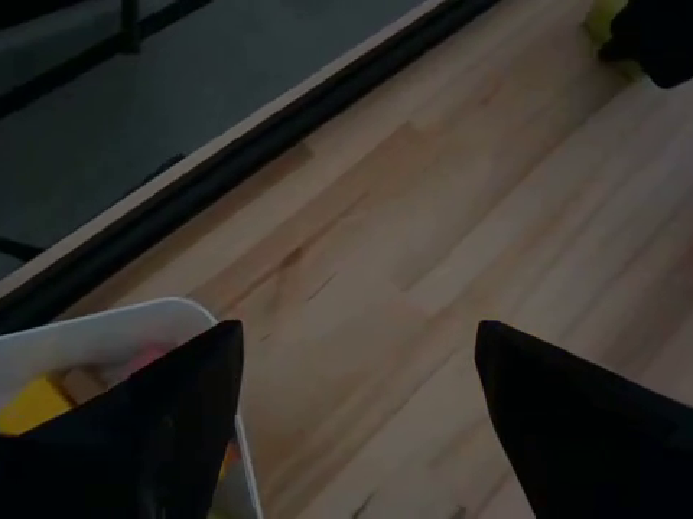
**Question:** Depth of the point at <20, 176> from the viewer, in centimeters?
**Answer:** 120.6 cm

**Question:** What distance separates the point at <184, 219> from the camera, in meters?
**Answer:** 0.306 m

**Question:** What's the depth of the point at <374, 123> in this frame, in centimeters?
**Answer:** 36.2 cm

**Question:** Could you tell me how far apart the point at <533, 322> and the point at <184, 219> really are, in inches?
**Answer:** 9.5 in

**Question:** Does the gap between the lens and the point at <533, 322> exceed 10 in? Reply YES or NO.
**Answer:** YES

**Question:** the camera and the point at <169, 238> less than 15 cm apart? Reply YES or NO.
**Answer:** NO

